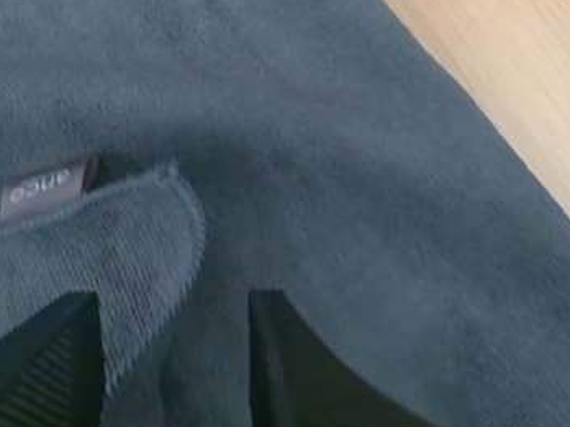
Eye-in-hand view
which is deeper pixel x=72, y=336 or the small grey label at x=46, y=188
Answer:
the small grey label at x=46, y=188
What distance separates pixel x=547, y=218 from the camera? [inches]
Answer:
8.7 inches
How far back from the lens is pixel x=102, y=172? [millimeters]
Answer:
215 millimeters
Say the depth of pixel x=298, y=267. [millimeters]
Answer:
215 millimeters
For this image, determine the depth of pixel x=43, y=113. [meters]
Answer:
0.216 meters
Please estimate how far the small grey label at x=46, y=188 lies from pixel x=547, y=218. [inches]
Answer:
6.7 inches
